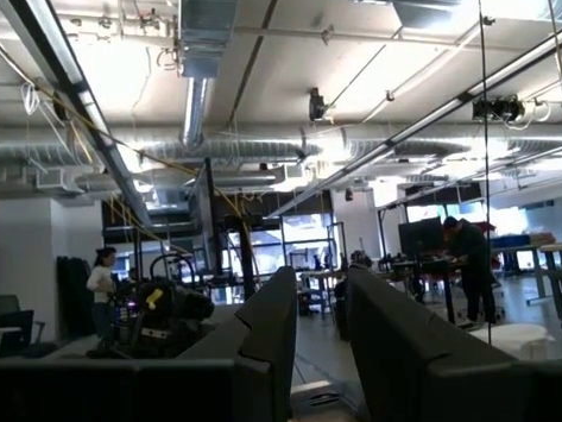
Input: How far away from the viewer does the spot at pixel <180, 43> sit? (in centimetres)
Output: Around 254.3 centimetres
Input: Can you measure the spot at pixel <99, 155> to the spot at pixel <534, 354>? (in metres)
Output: Around 3.877 metres
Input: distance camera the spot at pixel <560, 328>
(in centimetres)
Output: Around 364.9 centimetres
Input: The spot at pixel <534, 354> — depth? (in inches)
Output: Around 78.9 inches
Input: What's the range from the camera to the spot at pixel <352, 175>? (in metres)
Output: Around 5.087 metres
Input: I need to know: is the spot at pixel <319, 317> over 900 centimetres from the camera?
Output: No
